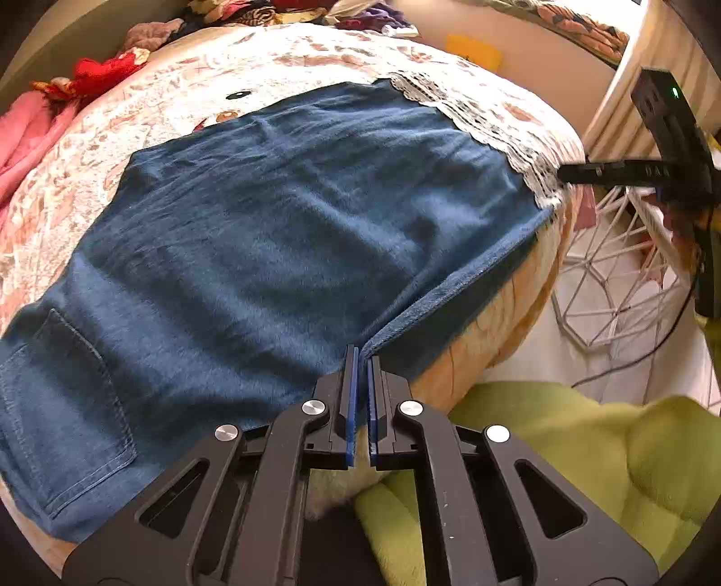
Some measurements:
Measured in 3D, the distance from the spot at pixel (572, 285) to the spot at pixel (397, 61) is 0.78 metres.
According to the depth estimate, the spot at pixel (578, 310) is 0.64 metres from the camera.
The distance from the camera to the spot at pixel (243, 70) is 0.29 metres.
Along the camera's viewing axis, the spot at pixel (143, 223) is 0.13 metres out.
